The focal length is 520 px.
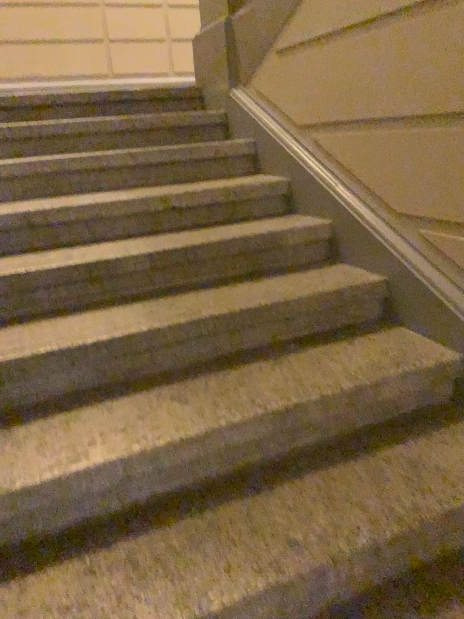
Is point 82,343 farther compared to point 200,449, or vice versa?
point 82,343

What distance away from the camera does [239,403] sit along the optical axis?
132 cm

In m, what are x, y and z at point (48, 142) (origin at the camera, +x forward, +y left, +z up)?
(2.41, 0.85, 0.75)

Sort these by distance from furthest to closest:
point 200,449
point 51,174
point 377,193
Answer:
point 51,174
point 377,193
point 200,449

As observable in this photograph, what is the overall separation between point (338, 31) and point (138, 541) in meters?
1.74

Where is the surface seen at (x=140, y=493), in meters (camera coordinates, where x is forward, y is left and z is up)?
(1.14, 0.20, -0.42)

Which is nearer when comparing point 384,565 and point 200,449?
point 384,565

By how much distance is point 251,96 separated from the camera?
8.11 ft

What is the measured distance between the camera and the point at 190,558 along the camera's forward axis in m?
1.02

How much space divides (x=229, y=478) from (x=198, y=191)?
1260mm

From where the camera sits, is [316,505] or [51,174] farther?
[51,174]

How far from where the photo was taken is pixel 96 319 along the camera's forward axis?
147 centimetres

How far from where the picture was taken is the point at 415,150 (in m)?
1.56

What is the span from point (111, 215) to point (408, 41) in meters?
1.19

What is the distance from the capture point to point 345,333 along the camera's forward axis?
1.67m

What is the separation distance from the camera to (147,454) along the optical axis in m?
1.18

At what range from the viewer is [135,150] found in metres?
2.28

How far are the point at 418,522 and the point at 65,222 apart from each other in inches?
59.4

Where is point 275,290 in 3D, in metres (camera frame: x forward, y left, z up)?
(1.63, -0.14, 0.04)

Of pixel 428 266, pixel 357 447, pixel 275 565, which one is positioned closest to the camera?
pixel 275 565

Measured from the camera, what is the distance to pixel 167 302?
5.10ft

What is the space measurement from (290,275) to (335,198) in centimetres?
39

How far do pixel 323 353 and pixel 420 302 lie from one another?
14.4 inches
